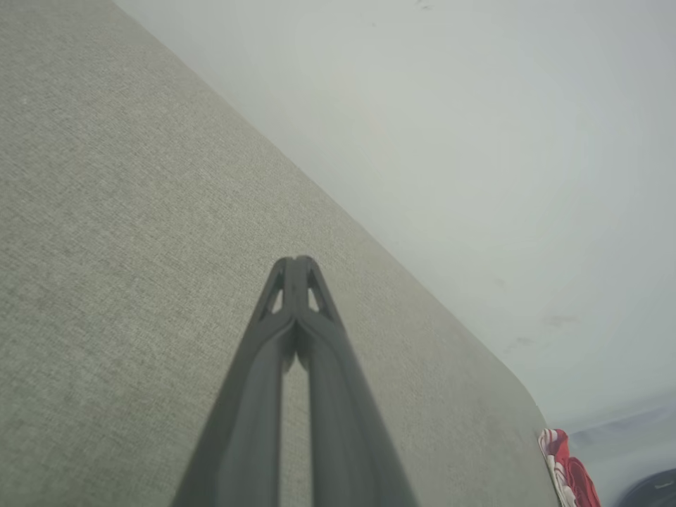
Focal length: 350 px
Need the farther of the spot at pixel <96, 210> and the spot at pixel <58, 329> from the camera.

The spot at pixel <96, 210>

which one is more distant the spot at pixel <87, 58> or the spot at pixel <663, 401>

The spot at pixel <663, 401>

For this image, determine the depth of the spot at pixel <80, 169>.

19.7 centimeters

How far does the camera sit from the spot at pixel <607, 163>?

63.2 centimeters

The spot at pixel <614, 337> — depth?

89.0 centimeters

how far the spot at pixel <607, 163> from the spot at pixel <663, 401>

86.2 centimeters

What's the 3D distance the spot at pixel <58, 329> to the spot at pixel <96, 210>?

7.5 centimeters

From the spot at pixel <80, 169>, how far is the spot at pixel <614, 337>?

112.4 centimeters

